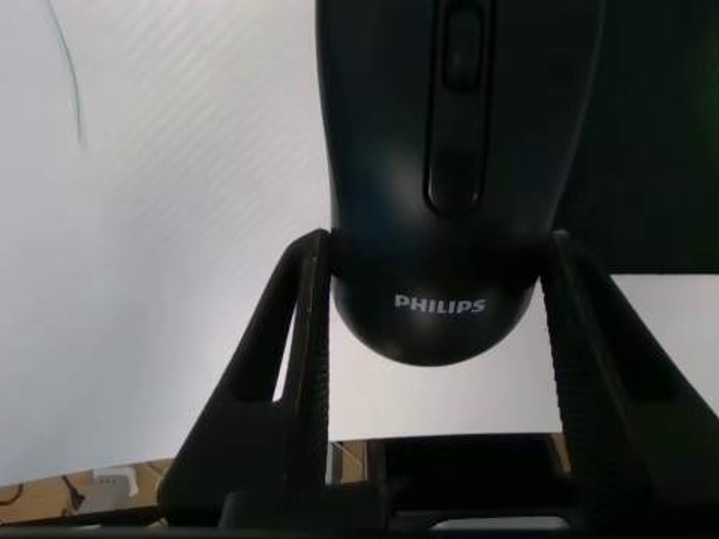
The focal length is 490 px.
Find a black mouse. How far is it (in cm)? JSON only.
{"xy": [457, 75], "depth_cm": 9.1}
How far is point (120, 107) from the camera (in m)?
0.206
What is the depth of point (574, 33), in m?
0.092
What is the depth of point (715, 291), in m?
0.280
